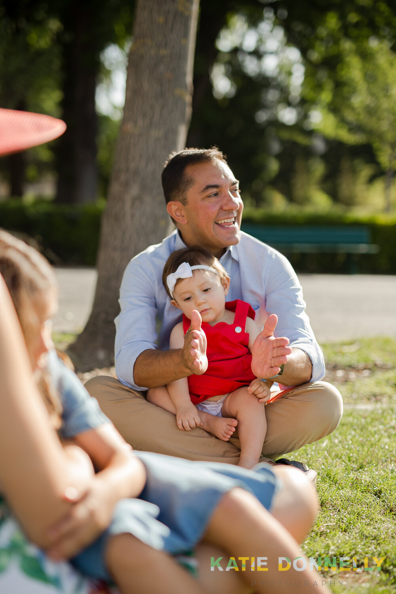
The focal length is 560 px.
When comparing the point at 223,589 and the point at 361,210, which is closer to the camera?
the point at 223,589

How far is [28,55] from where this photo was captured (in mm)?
16266

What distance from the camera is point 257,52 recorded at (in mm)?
18031

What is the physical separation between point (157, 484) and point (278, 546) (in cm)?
34

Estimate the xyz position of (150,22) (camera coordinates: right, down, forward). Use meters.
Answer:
(-0.39, -2.26, 4.62)

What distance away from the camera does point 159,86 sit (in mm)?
4656

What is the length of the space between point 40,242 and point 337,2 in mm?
8700

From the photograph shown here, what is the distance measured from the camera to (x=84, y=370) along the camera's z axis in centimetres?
455

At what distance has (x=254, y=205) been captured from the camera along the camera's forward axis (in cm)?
2645

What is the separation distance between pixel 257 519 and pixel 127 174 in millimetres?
3821

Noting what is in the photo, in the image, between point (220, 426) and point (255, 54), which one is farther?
point (255, 54)

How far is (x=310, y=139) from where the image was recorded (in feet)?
83.5

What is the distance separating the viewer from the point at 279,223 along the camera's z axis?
14.6 meters

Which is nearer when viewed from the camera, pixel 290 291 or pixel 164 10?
pixel 290 291

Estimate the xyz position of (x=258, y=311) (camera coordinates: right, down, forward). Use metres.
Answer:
(0.32, 0.08, 3.00)

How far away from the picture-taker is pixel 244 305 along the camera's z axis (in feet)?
9.03

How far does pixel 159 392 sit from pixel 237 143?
19670mm

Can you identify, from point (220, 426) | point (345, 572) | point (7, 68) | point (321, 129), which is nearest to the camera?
point (345, 572)

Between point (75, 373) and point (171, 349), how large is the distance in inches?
87.9

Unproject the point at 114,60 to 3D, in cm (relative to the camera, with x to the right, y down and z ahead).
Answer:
(-267, -759, 1800)

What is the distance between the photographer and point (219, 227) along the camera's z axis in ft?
9.82

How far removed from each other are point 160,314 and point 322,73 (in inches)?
535

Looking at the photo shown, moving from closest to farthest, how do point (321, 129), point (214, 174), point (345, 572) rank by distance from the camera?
1. point (345, 572)
2. point (214, 174)
3. point (321, 129)
